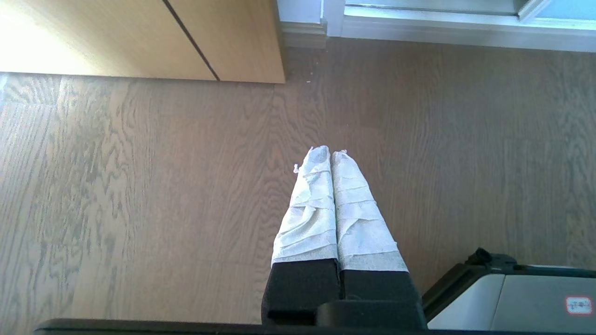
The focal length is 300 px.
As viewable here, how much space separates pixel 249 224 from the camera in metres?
0.678

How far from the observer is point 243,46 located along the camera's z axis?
1.828 ft

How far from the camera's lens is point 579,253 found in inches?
25.51

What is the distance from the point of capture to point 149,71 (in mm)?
685

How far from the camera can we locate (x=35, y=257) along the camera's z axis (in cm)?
68.6

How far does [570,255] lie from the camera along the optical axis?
25.50 inches

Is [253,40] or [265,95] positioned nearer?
[253,40]

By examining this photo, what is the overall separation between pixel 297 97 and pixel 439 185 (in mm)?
383

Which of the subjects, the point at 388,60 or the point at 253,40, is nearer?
the point at 253,40

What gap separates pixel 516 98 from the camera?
0.707 meters

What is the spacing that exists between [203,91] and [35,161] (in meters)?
0.440

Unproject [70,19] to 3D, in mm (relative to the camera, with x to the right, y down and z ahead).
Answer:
(-387, -257, 502)

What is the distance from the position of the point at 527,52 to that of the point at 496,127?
0.691ft

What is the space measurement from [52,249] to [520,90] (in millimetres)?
1158

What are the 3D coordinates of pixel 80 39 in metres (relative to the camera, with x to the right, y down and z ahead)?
(-0.415, -0.250, 0.563)

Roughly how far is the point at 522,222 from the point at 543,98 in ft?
0.982

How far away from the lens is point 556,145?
0.687 meters

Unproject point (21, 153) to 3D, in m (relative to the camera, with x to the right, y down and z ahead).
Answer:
(-0.675, -0.042, 0.722)

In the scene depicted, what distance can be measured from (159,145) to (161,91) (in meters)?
0.136

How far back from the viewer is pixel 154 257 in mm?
673

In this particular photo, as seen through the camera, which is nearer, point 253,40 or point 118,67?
point 253,40
